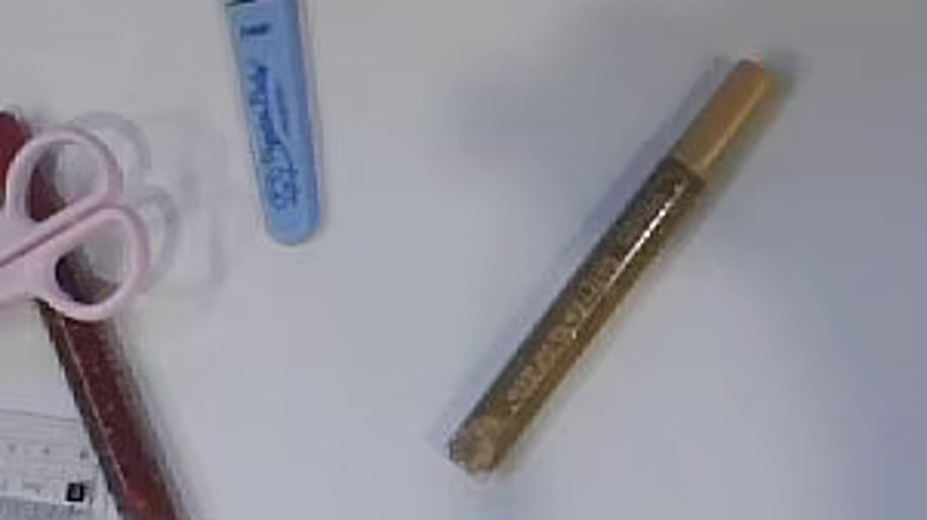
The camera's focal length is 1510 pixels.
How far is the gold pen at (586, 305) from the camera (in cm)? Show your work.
Physical size ≈ 13.0 cm
Endpoints: (462, 468), (765, 72)
Size in pixels = sqrt((765 - 462)^2 + (468 - 72)^2) = 499 px
Distance from the camera = focal length * physical size / size in pixels = 1510 * 13.0 / 499 = 39.3 cm
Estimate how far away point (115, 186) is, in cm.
40.7
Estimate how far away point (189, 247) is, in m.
0.426
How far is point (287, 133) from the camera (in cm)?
41.6
